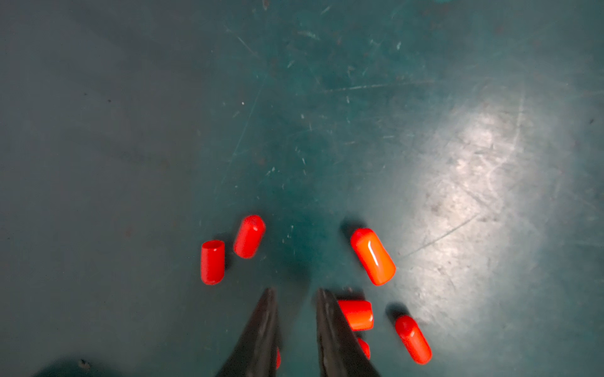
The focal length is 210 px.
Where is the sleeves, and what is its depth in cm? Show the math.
Location: (372, 256)
Endpoints: (361, 262), (384, 248)
Span in the image = √((384 − 361)² + (262 − 248)²) = 27 px
Real span ≈ 1.2 cm
Depth = focal length × real span / span in the image = 210 × 1.2 / 27 = 9.3 cm
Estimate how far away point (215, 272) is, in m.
0.104
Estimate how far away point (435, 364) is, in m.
0.103
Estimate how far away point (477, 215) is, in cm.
9.2
